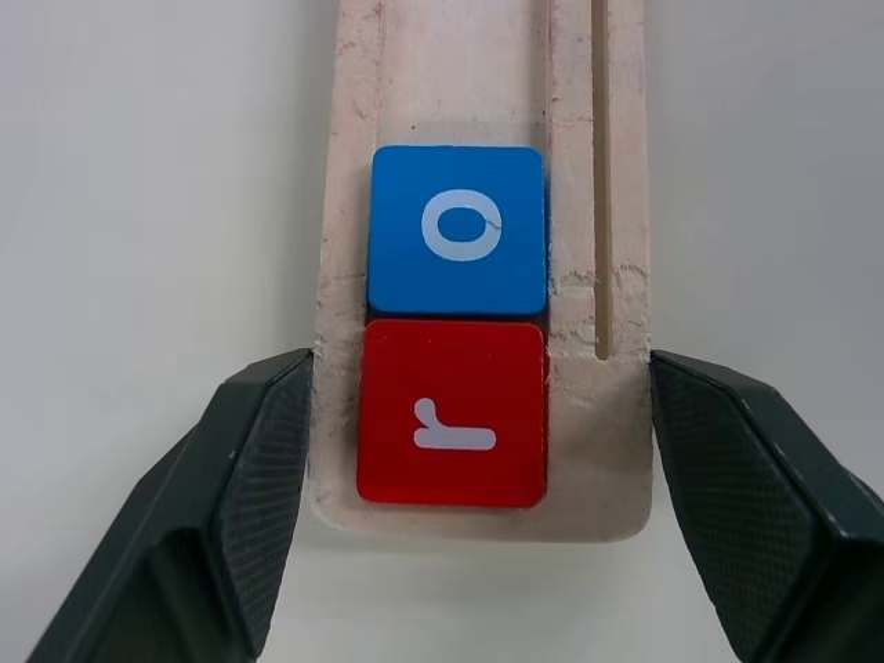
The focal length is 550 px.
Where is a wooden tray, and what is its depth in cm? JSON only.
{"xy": [544, 75], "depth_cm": 10.9}
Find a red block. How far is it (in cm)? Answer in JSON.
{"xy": [452, 404], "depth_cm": 9.2}
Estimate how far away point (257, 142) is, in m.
0.128
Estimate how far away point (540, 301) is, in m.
0.096
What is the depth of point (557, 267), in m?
0.100
